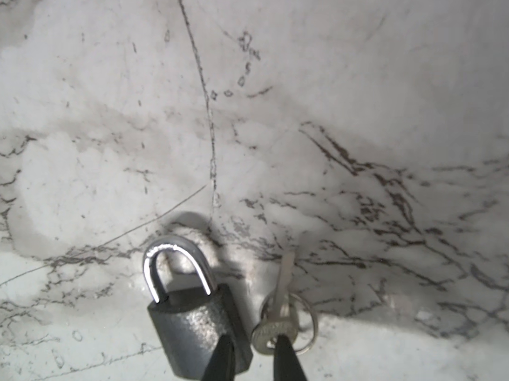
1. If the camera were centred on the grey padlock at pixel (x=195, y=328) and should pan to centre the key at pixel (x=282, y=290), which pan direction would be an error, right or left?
Left.
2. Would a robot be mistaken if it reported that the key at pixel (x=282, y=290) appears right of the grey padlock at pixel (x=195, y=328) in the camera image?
No.
